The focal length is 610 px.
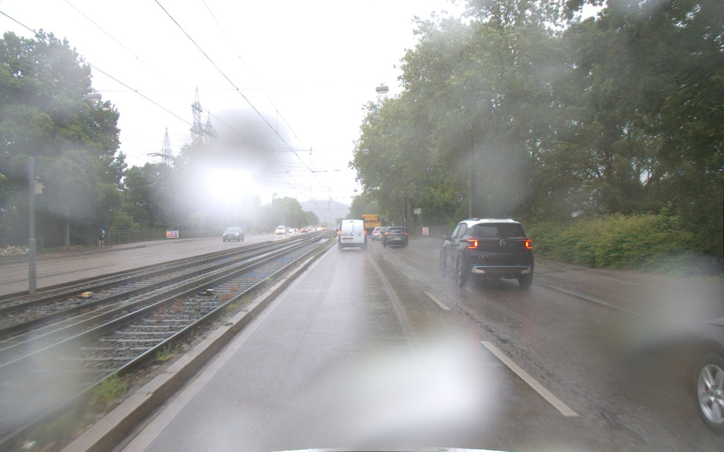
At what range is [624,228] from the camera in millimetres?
20817

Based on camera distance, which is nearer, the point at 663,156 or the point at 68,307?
the point at 68,307

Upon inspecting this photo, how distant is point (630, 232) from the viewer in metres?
20.1

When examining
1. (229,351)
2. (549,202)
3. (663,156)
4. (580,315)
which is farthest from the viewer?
(549,202)

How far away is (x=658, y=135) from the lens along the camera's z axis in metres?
17.7

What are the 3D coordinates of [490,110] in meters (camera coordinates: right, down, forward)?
(8.00, -6.92, 39.62)

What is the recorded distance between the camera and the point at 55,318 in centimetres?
1161

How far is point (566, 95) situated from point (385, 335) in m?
24.6

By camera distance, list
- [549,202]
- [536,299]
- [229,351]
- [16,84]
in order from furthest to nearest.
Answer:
[16,84] → [549,202] → [536,299] → [229,351]

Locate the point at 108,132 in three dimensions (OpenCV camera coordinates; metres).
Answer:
(-22.15, -7.32, 51.96)

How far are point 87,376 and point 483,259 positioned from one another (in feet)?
28.8

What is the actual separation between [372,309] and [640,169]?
62.0 feet

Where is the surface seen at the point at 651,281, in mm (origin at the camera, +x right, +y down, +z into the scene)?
(7229, 1455, 15541)

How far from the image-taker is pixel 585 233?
2311 cm

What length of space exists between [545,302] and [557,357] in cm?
519

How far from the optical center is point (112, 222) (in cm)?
5499

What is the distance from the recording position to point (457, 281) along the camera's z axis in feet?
45.6

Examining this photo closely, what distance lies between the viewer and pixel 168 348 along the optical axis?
8.33m

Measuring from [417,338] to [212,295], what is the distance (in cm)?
893

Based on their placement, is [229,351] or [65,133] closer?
[229,351]

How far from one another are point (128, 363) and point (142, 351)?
571 millimetres

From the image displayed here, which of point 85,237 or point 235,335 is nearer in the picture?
point 235,335

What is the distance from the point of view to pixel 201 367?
6501 millimetres
